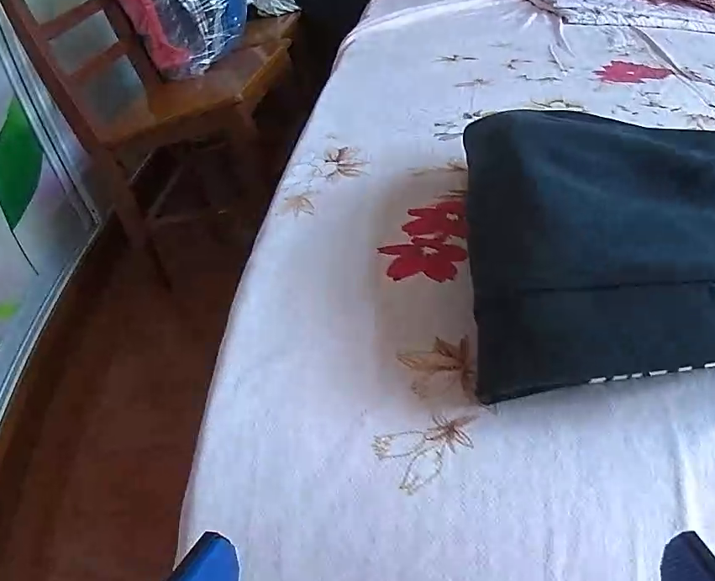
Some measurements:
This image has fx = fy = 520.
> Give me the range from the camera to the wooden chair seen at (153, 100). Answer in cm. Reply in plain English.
Measured from the camera, the wooden chair seen at (153, 100) is 102.6 centimeters away.
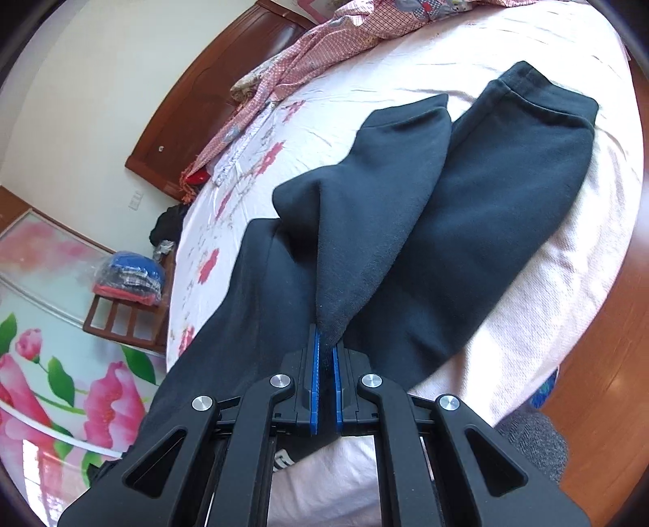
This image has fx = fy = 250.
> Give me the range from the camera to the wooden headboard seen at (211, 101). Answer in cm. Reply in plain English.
Measured from the camera, the wooden headboard seen at (211, 101) is 138.5 centimeters away.
